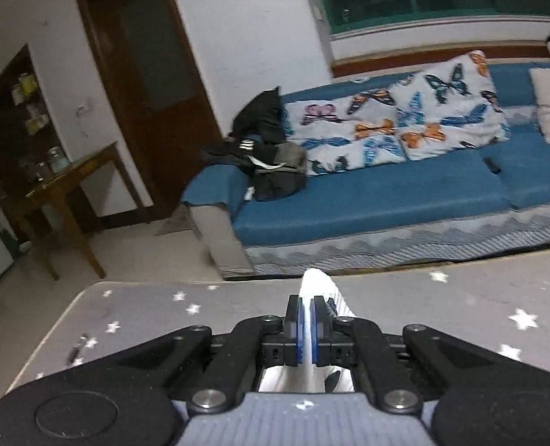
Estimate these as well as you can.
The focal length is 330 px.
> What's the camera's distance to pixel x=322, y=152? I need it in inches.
62.2 inches
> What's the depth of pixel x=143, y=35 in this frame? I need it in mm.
1995 millimeters
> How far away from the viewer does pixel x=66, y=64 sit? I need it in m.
2.085 meters
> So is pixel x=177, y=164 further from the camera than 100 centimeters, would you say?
Yes
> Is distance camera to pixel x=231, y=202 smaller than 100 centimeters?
No
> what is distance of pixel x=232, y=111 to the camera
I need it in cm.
202.8 centimeters
